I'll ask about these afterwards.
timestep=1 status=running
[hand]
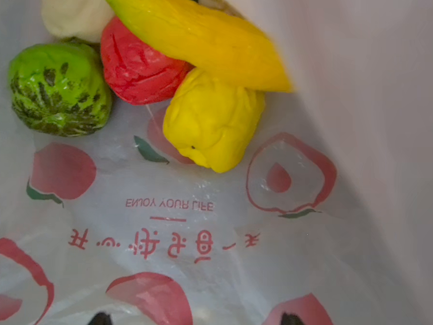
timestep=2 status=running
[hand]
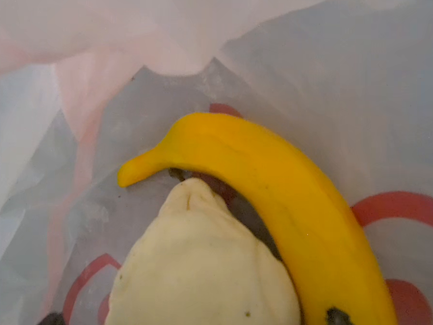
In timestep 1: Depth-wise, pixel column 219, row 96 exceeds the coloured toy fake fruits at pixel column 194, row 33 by 0.03 m.
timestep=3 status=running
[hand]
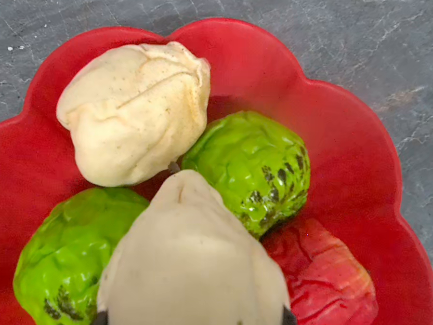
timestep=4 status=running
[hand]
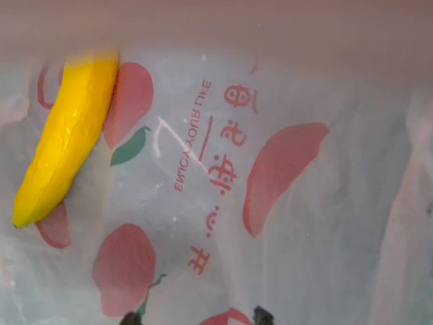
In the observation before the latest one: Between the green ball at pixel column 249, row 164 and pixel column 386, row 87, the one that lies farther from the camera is pixel column 386, row 87.
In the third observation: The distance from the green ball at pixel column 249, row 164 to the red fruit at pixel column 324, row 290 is 0.06 m.
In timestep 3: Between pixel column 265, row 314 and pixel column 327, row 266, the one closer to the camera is pixel column 265, row 314.
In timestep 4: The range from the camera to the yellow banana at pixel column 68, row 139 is 0.22 m.
